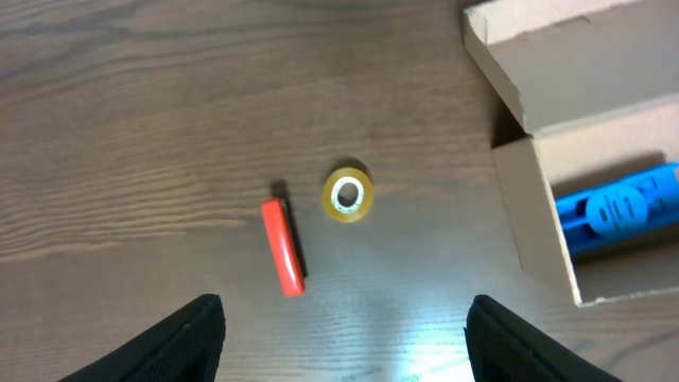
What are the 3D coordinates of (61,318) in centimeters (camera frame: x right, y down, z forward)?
(-34.6, 15.6, 41.9)

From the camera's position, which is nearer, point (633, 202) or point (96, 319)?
point (633, 202)

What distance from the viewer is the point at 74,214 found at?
41.3 centimetres

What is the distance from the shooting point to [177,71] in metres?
0.395

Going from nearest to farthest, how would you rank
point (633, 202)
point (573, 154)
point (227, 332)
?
point (633, 202) → point (573, 154) → point (227, 332)

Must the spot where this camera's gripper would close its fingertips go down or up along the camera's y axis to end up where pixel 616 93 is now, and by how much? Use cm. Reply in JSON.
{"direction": "up", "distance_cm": 10.9}

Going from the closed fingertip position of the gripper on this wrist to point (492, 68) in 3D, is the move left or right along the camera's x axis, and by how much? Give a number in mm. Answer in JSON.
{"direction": "right", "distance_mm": 133}

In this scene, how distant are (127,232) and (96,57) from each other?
0.694 ft

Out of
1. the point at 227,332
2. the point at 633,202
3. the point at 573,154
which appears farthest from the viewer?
the point at 227,332

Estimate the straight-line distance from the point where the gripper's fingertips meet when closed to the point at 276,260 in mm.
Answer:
269

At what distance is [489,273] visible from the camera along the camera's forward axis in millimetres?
364

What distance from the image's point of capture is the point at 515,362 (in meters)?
0.071

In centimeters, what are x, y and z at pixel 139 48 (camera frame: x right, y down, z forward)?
(-23.7, -16.8, 39.9)

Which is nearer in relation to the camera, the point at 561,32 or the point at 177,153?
the point at 561,32

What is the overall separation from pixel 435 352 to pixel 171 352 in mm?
360

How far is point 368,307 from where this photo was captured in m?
0.378

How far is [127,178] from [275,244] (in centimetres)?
20.5

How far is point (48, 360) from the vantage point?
42.2cm

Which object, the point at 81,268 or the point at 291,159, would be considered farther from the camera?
the point at 81,268

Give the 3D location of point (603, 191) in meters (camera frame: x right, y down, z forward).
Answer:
(0.247, 0.000, 0.323)

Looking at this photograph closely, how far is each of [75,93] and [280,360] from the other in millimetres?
398

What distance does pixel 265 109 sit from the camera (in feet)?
1.265

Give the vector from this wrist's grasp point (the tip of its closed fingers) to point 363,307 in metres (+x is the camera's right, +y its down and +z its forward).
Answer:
(0.024, 0.093, 0.284)

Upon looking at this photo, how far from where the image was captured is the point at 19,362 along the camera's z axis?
42.6cm

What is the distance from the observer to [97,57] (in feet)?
1.329

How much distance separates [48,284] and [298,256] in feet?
1.044

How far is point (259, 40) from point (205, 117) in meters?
0.106
